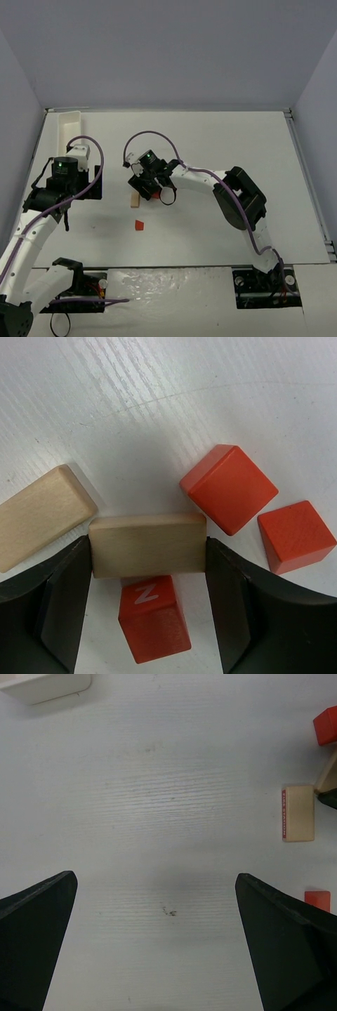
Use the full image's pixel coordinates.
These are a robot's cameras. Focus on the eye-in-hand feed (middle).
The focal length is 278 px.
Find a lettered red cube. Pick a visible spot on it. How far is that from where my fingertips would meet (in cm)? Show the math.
Where the fingertips would meet: at (148, 543), depth: about 14.9 cm
Lettered red cube: at (154, 618), depth: about 13.3 cm
Forward = object depth - fingertip depth = 13.3 - 14.9 = -1.6 cm
Right of the fingertips: about 0.3 cm
Down from the fingertips: about 3.4 cm
Total distance = sqrt(forward^2 + right^2 + down^2) = sqrt((-1.6)^2 + 0.3^2 + 3.4^2) = 3.8 cm
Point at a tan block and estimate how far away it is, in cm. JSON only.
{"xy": [146, 544], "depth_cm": 13.7}
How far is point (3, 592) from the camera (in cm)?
7.5
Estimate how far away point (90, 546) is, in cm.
14.0
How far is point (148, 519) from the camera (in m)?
0.141
